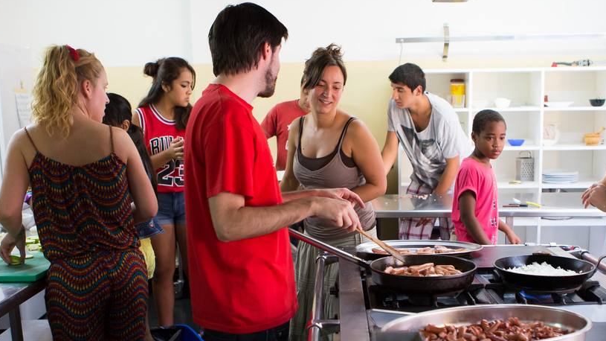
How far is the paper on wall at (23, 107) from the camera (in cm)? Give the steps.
Opposite edges: (22, 91), (25, 126)
Physical size ≈ 26.6 cm
Size in pixels = √((25 − 22)² + (126 − 91)²) = 35 px
Focal length ≈ 670 px
Depth = focal length × physical size / size in pixels = 670 × 26.6 / 35 = 509.2 cm
